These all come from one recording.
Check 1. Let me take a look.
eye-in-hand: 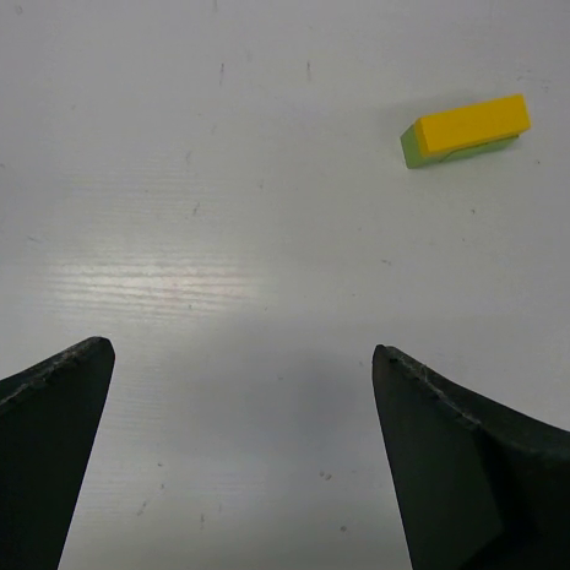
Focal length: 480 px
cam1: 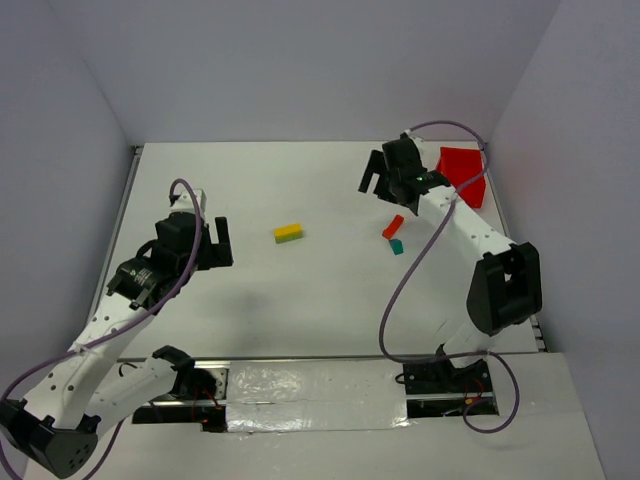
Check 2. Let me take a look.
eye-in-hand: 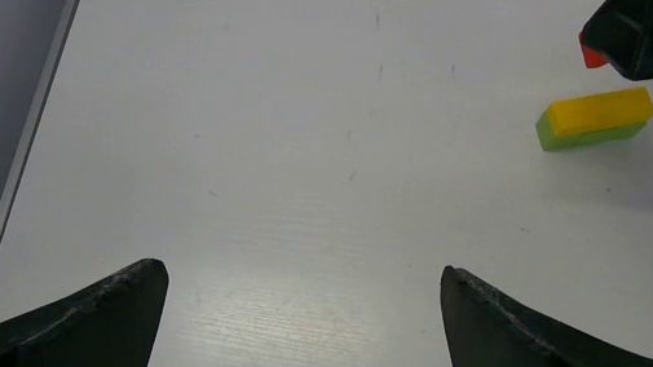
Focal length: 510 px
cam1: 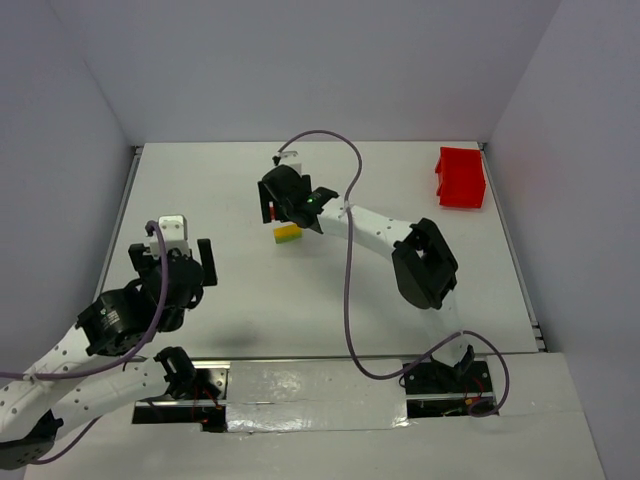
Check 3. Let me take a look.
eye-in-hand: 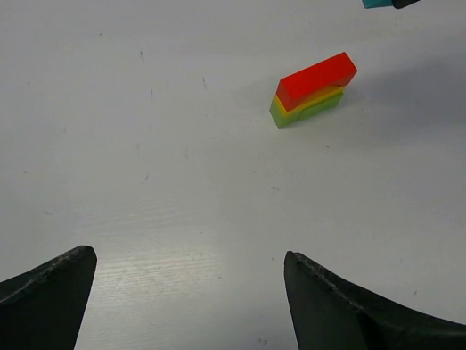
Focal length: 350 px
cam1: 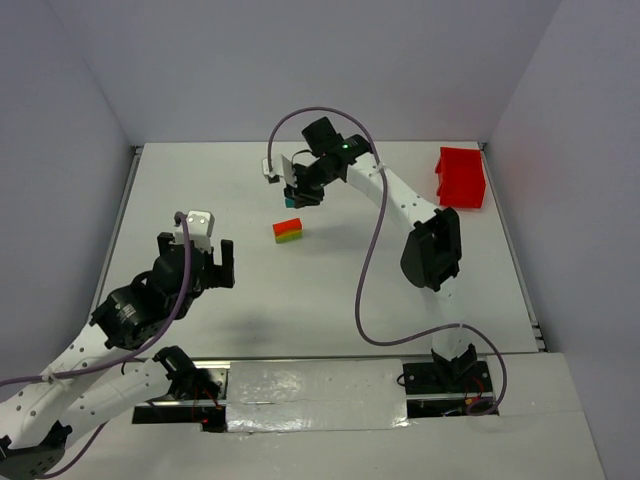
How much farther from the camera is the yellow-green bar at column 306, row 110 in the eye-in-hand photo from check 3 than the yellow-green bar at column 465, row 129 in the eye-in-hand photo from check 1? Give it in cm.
6.0 centimeters
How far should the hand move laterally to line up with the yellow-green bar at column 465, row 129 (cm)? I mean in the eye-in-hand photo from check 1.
14.4 centimeters to the right
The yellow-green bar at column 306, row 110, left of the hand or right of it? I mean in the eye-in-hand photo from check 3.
Right
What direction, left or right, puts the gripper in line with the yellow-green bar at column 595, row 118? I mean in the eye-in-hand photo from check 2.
Right
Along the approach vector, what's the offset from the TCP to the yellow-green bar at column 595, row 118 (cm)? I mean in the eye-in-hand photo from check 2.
~22.4 centimeters
